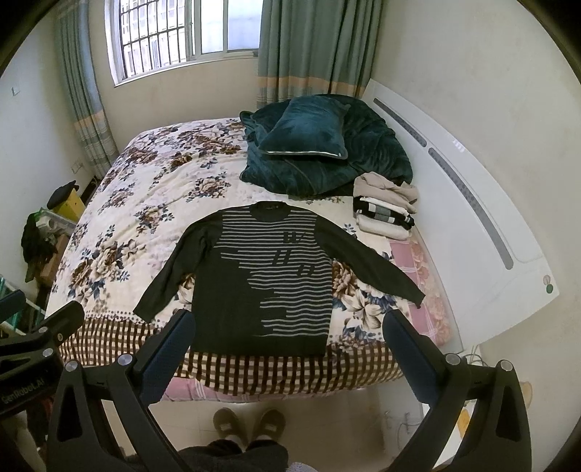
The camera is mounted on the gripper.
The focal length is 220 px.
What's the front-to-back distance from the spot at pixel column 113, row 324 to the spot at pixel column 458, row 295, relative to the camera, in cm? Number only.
15.3
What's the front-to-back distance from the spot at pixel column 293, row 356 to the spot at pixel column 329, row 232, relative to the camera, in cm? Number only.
29.4
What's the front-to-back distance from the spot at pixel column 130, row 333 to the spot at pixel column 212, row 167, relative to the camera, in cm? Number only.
56.1
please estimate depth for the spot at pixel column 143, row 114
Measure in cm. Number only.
159.1
